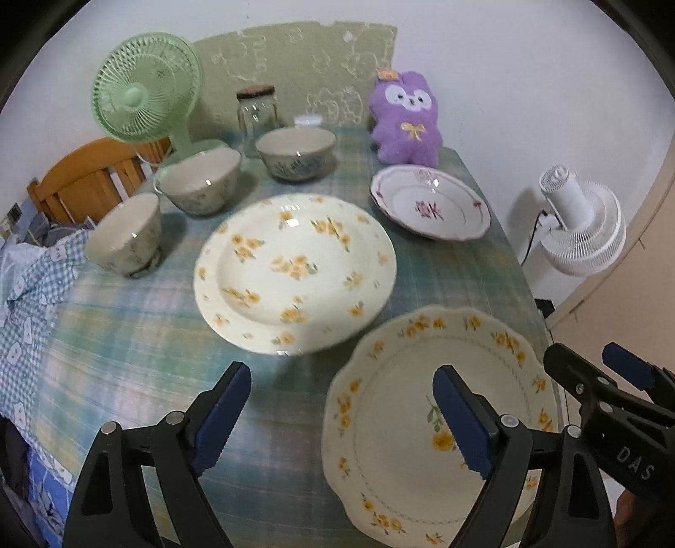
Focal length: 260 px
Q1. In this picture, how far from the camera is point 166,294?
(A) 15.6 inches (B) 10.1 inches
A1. B

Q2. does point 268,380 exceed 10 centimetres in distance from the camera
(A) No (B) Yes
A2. B

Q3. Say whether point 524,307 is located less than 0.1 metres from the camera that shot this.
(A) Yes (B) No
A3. B

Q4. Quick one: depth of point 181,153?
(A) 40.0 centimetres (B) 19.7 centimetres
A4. A

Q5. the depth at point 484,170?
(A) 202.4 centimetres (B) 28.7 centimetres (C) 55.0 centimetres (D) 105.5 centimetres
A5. C

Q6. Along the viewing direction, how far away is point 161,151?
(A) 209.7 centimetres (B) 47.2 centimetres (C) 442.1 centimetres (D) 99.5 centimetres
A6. B

